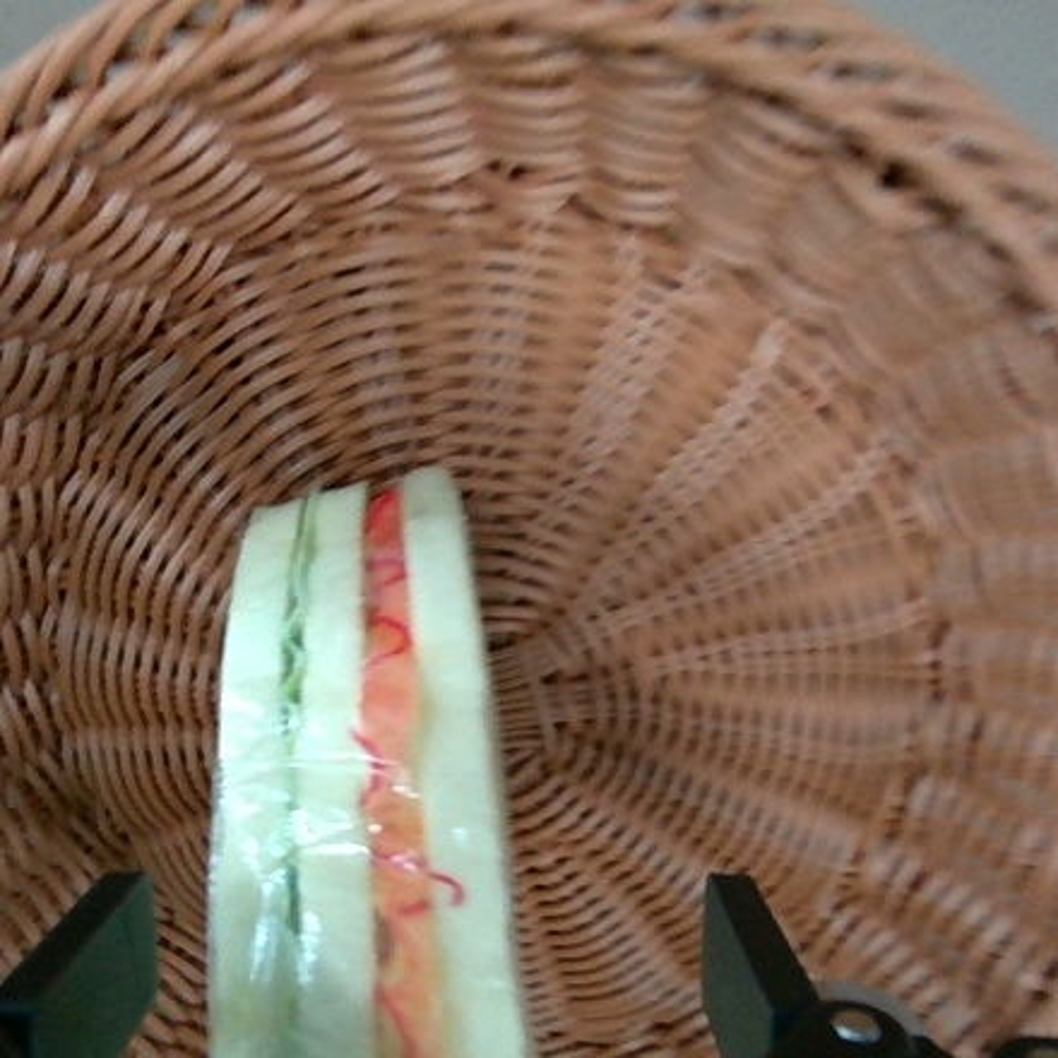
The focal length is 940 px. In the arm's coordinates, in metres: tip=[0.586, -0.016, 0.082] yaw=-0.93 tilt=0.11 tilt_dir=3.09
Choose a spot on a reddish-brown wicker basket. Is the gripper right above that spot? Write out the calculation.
Reddish-brown wicker basket: pixel (813, 482)
Spot straight below the gripper: (437, 888)
Gap right in the image ≈ 0.079 m
Gap up in the image ≈ 0.062 m
Image right, in the arm's axes = (cos(yaw), sin(yaw)) = (cos(-0.93), sin(-0.93)) = (0.598, -0.802)
Image up, in the arm's axes = (-sin(yaw), cos(yaw)) = (0.802, 0.598)
Move = gap right × image right + gap up × image up = 0.079 × (0.598, -0.802) + 0.062 × (0.802, 0.598) = (0.097, -0.026) m
Target = tip + move = (0.586, -0.016) + (0.097, -0.026) = (0.683, -0.042) m
Length of the move = √(0.097² + (-0.026)²) = 0.100 m
Lined up (within 0.02 m)? 0.100 ≥ 0.02, so no
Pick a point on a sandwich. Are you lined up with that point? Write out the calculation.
Sandwich: pixel (364, 821)
Spot straight below the gripper: (437, 888)
Gap right in the image ≈ -0.011 m
Gap up in the image ≈ 0.015 m
Image right, in the arm's axes = (cos(yaw), sin(yaw)) = (cos(-0.93), sin(-0.93)) = (0.598, -0.802)
Image up, in the arm's axes = (-sin(yaw), cos(yaw)) = (0.802, 0.598)
Move = gap right × image right + gap up × image up = -0.011 × (0.598, -0.802) + 0.015 × (0.802, 0.598) = (0.005, 0.018) m
Target = tip + move = (0.586, -0.016) + (0.005, 0.018) = (0.591, 0.002) m
Length of the move = √(0.005² + 0.018²) = 0.019 m
Lined up (within 0.02 m)? 0.019 < 0.02, so yes
